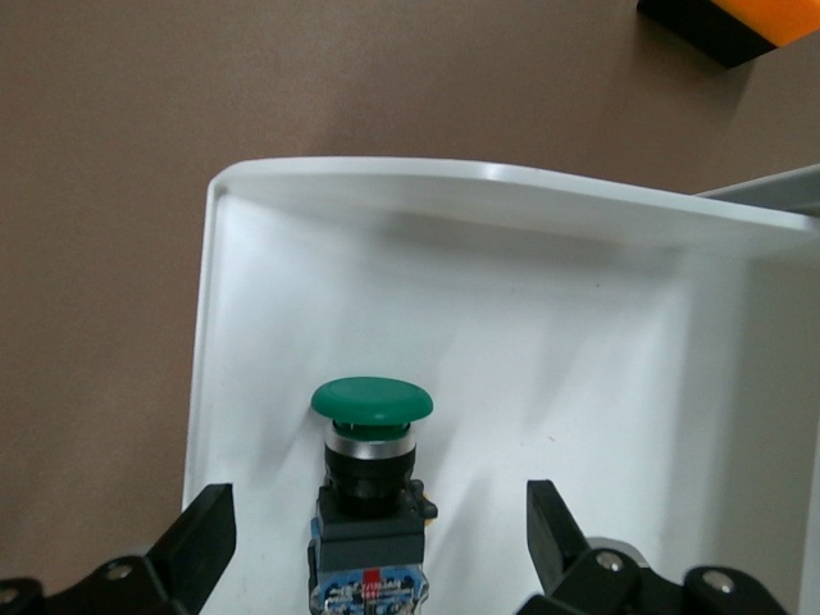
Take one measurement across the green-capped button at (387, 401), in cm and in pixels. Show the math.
Actual size ~ 4.1 cm
Edge pixels: (311, 401), (432, 401)
Size in the image = 432 - 311 = 121 px
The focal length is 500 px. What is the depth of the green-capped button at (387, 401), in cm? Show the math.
Depth = focal length * actual size / size in the image = 500 * 4.1 / 121 = 16.9 cm
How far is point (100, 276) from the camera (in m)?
0.225
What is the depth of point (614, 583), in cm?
9.6
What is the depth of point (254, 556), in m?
0.184
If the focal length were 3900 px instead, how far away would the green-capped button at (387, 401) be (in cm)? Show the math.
Depth = focal length * actual size / size in the image = 3900 * 4.1 / 121 = 132.1 cm
